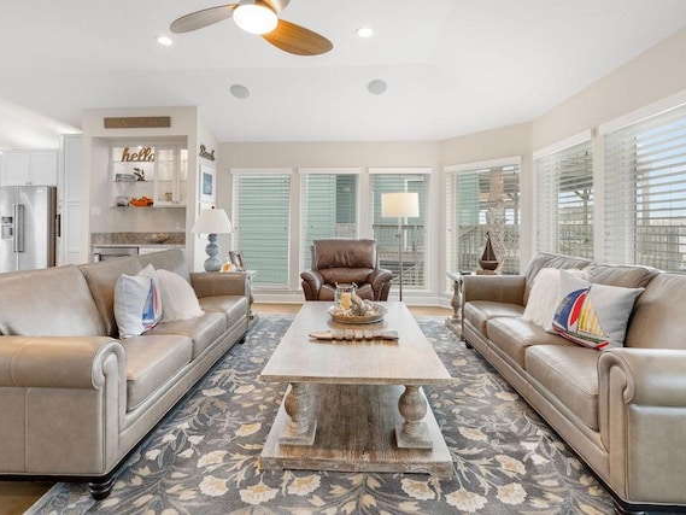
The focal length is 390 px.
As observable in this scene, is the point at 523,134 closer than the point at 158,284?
No

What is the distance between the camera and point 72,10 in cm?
348

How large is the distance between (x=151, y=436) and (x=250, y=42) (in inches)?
145

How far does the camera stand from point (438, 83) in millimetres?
4665

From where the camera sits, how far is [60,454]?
59.9 inches

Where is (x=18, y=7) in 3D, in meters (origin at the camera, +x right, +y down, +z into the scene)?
(-2.92, -2.24, 3.51)

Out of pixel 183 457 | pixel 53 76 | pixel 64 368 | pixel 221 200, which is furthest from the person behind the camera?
pixel 221 200

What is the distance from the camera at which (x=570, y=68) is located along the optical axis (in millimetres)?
3618

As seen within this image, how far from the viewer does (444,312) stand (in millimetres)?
5441

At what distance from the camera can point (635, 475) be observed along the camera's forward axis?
4.68 ft

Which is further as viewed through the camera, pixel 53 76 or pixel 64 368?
pixel 53 76

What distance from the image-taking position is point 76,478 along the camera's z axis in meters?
1.54

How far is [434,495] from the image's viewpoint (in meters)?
1.61

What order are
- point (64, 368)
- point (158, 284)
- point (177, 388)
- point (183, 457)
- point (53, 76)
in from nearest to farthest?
point (64, 368) → point (183, 457) → point (177, 388) → point (158, 284) → point (53, 76)

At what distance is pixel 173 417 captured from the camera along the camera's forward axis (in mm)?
2256

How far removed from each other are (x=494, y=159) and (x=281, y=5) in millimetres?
3820

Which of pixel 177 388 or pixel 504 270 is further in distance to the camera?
pixel 504 270

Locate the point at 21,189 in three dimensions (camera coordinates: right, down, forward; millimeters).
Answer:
(-5164, -1083, 6265)

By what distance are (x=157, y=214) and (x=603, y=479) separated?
19.6ft

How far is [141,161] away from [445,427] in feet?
18.3

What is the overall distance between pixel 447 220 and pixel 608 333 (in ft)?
12.3

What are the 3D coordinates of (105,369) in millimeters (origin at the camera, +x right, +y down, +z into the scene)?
(-928, 438, 1528)

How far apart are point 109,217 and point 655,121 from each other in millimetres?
6423
